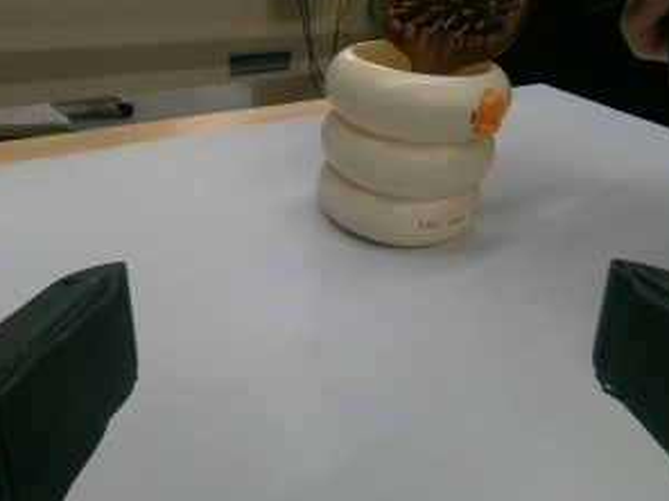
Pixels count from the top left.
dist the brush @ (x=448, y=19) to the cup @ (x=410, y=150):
77 millimetres
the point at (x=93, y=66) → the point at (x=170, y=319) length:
1285 millimetres
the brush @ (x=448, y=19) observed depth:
267 millimetres
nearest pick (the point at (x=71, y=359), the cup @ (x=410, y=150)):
the point at (x=71, y=359)
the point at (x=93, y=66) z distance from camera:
1262 millimetres
